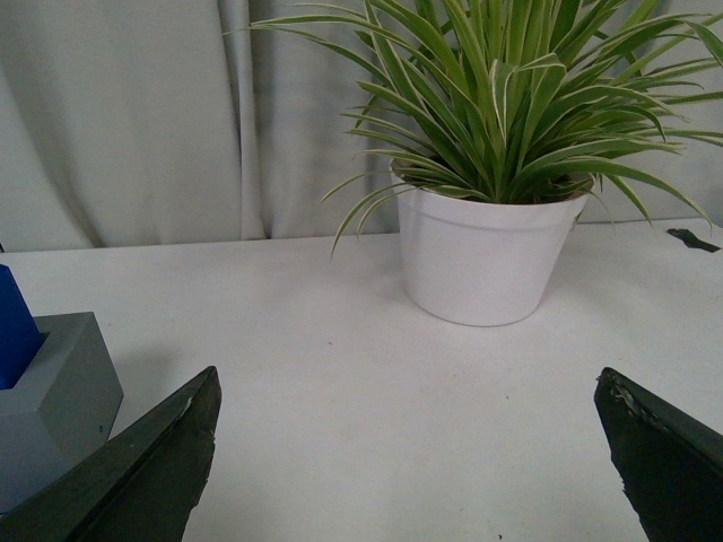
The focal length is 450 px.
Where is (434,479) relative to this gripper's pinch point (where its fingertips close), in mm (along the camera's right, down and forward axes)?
(39, 109, 189)

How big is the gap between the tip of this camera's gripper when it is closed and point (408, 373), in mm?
283

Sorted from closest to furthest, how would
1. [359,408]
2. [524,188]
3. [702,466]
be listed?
[702,466] → [359,408] → [524,188]

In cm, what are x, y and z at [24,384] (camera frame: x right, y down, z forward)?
(-18.8, 6.0, 24.8)

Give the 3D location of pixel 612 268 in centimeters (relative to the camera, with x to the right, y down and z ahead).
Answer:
(29.7, -1.0, 52.8)

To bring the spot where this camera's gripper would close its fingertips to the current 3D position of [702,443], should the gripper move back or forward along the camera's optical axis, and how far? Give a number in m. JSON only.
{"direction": "back", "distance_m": 0.027}

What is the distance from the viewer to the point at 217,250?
567 mm

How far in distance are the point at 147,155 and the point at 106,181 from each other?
0.063 metres

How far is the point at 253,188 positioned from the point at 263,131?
0.068m

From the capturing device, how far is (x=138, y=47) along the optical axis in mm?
444

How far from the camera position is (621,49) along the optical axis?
294mm

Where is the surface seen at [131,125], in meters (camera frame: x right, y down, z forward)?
(-0.252, -0.165, 0.488)

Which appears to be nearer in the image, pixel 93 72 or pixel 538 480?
pixel 538 480

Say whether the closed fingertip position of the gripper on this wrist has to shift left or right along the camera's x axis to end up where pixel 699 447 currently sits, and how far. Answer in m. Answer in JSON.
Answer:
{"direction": "right", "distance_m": 0.047}

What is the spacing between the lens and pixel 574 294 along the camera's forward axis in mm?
480

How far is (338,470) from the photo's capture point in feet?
0.969

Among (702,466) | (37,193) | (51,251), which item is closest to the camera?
(702,466)

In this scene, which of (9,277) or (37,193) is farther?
(37,193)

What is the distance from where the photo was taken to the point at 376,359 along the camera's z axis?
39.1 cm

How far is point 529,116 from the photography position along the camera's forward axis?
320mm

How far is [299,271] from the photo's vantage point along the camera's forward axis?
20.43 inches

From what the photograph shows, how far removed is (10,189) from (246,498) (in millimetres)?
463

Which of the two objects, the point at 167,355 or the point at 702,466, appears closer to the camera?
the point at 702,466

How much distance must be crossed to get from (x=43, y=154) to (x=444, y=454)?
1.692 ft

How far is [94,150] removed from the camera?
501 mm

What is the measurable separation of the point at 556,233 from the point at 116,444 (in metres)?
0.368

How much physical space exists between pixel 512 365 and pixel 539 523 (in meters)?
0.141
